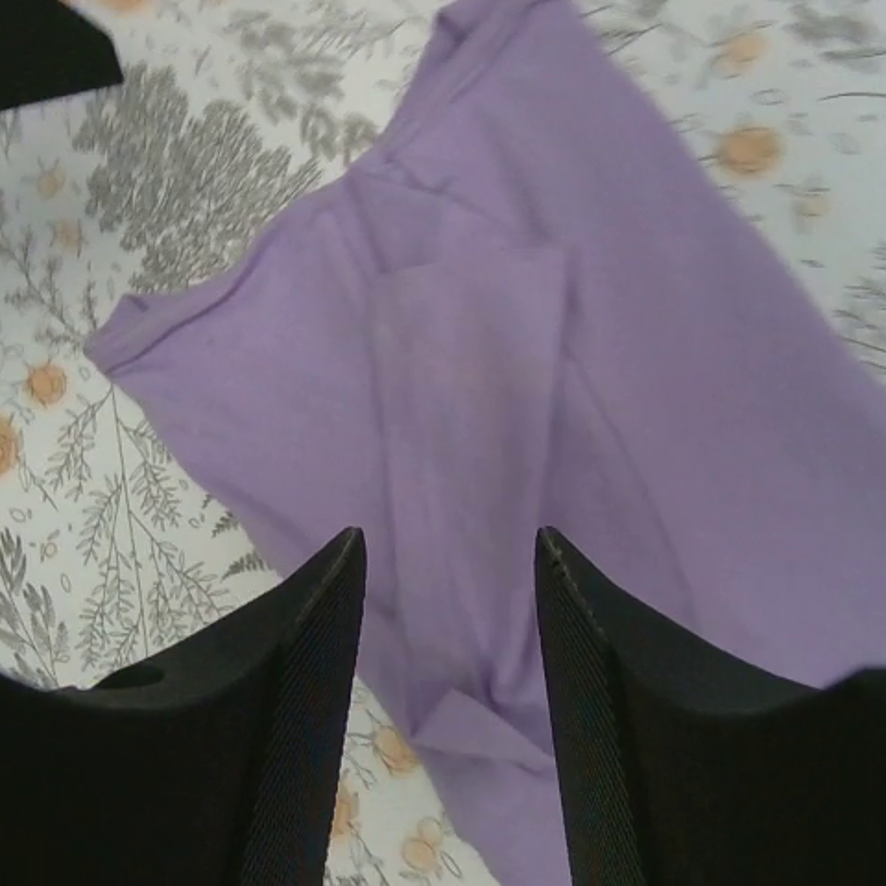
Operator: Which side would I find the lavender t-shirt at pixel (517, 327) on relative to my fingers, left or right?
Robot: right
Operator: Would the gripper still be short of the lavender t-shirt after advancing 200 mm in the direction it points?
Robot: no
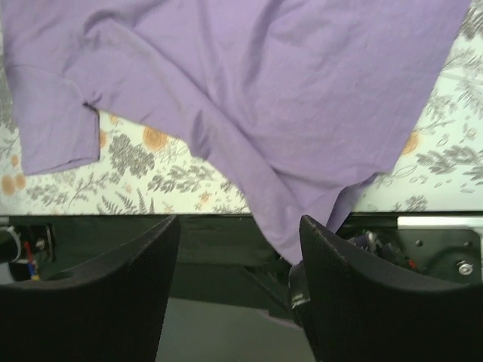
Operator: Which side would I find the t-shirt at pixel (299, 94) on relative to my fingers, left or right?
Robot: right
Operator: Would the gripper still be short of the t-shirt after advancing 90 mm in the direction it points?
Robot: yes
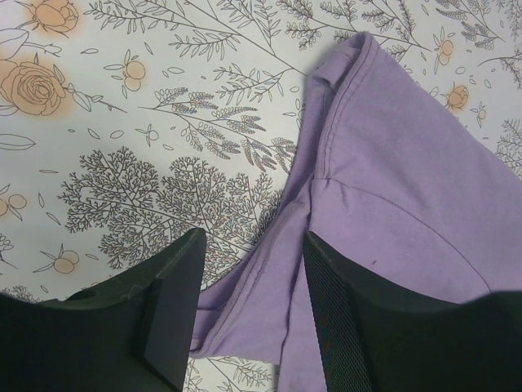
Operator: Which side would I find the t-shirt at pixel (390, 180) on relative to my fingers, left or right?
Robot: right
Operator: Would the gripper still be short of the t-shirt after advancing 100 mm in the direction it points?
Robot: no
